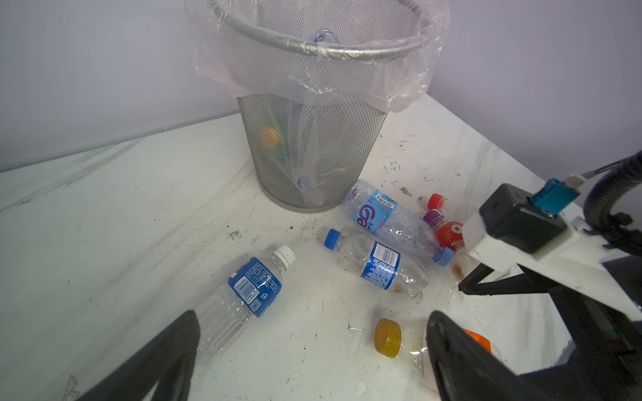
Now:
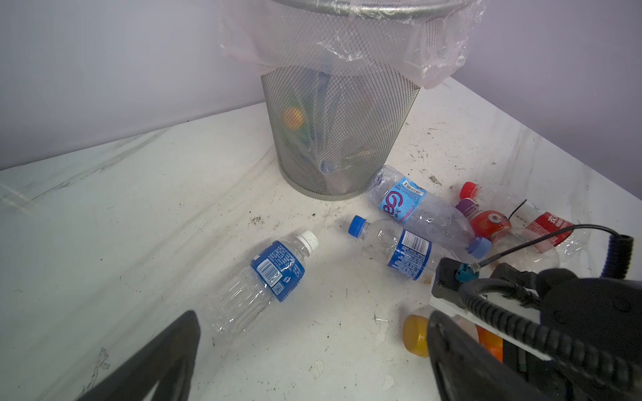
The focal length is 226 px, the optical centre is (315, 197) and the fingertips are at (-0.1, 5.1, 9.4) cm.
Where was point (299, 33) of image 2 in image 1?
[271, 66]
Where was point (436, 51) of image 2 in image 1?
[399, 83]
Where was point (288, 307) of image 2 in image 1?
[266, 322]
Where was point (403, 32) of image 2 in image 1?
[367, 71]
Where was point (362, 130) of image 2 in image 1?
[335, 150]
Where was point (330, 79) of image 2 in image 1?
[303, 107]
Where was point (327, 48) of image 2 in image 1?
[298, 82]
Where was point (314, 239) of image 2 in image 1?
[291, 254]
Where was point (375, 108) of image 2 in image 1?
[345, 131]
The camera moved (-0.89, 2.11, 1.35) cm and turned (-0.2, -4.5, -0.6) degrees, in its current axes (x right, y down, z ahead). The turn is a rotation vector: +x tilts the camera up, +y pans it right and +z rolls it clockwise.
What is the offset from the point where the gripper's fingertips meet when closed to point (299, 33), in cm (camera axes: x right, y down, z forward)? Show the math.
In image 1: (271, 66)
Lens distortion: small
With the camera's turn undone = (271, 66) rotated by (0.2, 4.5, 0.6) degrees = (290, 66)
Shift in y = 66 - 33 = 33 px
Pixels from centre = 66 - 197 = -131 px
Depth = (focal length * move down - pixels from centre * move ahead) / shift = (226 * 2.11 - (-131) * 1.35) / 33 = (476.86 - (-176.85)) / 33 = 653.71 / 33 = 19.8 cm
Right of the camera ≈ -1.4 cm
Down from the camera ≈ -13.5 cm
Offset = (right, down, depth) - fingertips = (-1.4, -13.5, 19.8) - (-0.1, 5.1, 9.4) = (-1.3, -18.6, 10.4) cm
Would closing now pinch that exact spot? no
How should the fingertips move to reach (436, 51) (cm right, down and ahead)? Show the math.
In image 1: (399, 83)
Lens distortion: small
With the camera's turn undone = (399, 83) rotated by (0.2, 4.5, 0.6) degrees = (421, 79)
Shift in y = 79 - 51 = 28 px
Pixels from centre = 79 - 197 = -118 px
Depth = (focal length * move down - pixels from centre * move ahead) / shift = (226 * 2.11 - (-118) * 1.35) / 28 = (476.86 - (-159.3)) / 28 = 636.16 / 28 = 22.7 cm
Right of the camera ≈ 12.2 cm
Down from the camera ≈ -13.7 cm
Offset = (right, down, depth) - fingertips = (12.2, -13.7, 22.7) - (-0.1, 5.1, 9.4) = (12.3, -18.8, 13.3) cm
Would closing now pinch that exact spot? no
